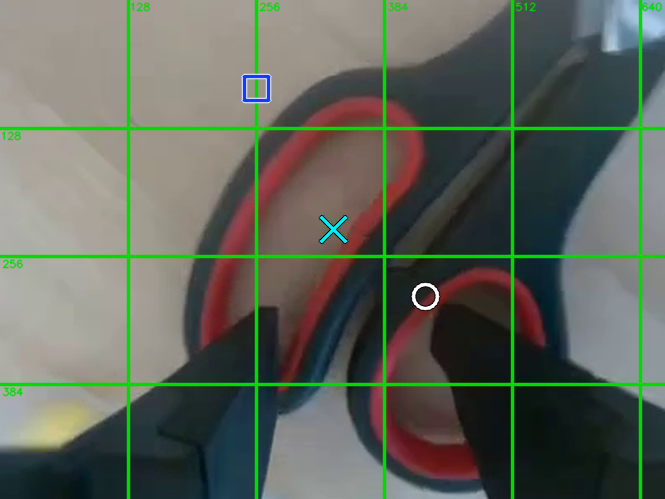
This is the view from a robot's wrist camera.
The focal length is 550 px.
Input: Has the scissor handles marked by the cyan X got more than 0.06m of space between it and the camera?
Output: Yes.
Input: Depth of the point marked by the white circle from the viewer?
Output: It's 0.089m away.
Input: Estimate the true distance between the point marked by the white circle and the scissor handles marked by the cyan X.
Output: Around 0.020m.
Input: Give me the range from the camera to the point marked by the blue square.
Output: It's roughly 0.084m from the lens.
